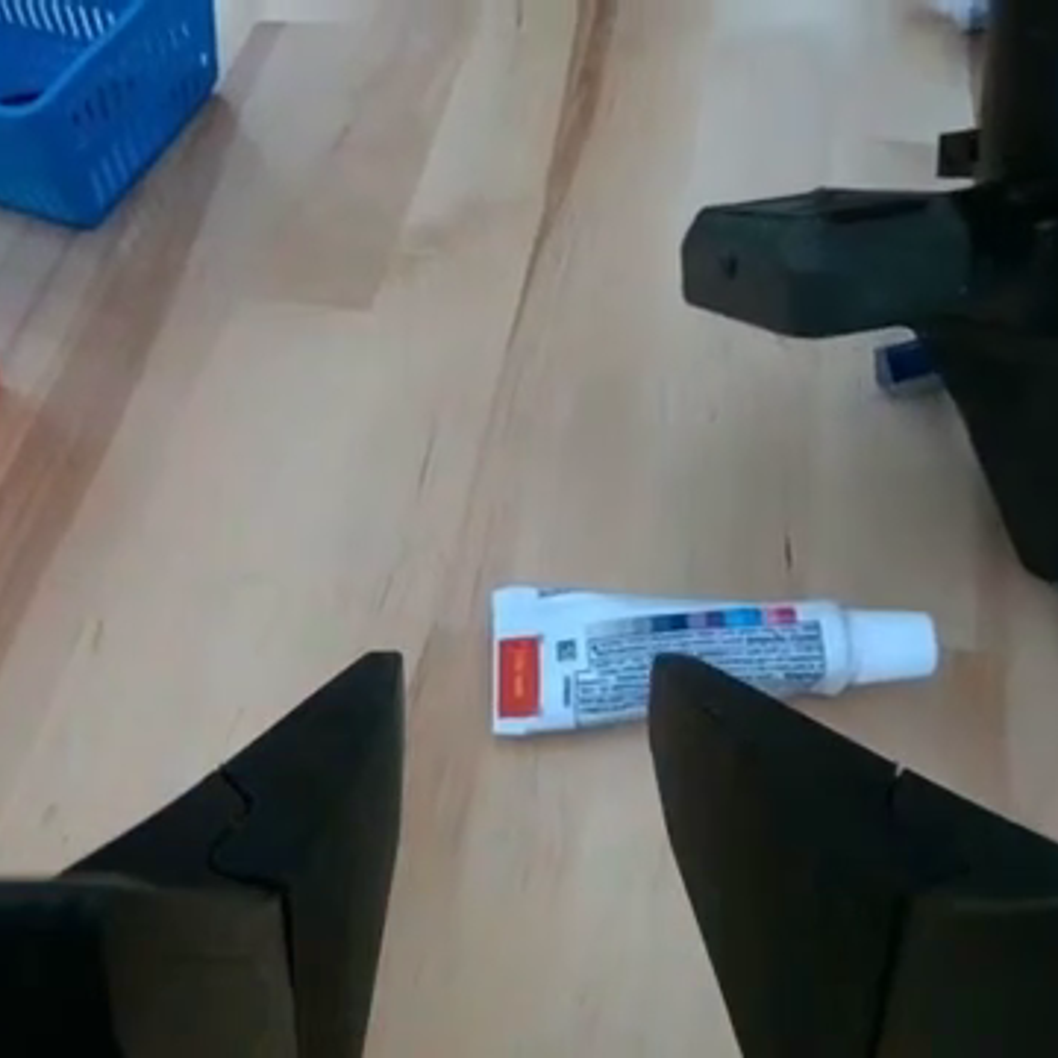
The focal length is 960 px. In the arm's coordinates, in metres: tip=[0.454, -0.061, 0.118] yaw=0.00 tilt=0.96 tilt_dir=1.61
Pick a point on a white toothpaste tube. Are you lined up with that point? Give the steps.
White toothpaste tube: pixel (577, 642)
Going straight down, the gripper lands at: (527, 941)
Error right in the picture ~ 0.015 m
Error up in the picture ~ 0.063 m
Picture right, in the arm's axes = (cos(yaw), sin(yaw)) = (cos(0.00), sin(0.00)) = (1.000, 0.000)
Picture up, in the arm's axes = (-sin(yaw), cos(yaw)) = (0.000, 1.000)
Move = error right * picture right + error up * picture up = 0.015 * (1.000, 0.000) + 0.063 * (0.000, 1.000) = (0.015, 0.063) m
New position = tip + move = (0.454, -0.061) + (0.015, 0.063) = (0.469, 0.002) m
Distance to move = sqrt(0.015**2 + 0.063**2) = 0.065 m
Lined up (within 0.02 m)? 0.065 >= 0.02, so no
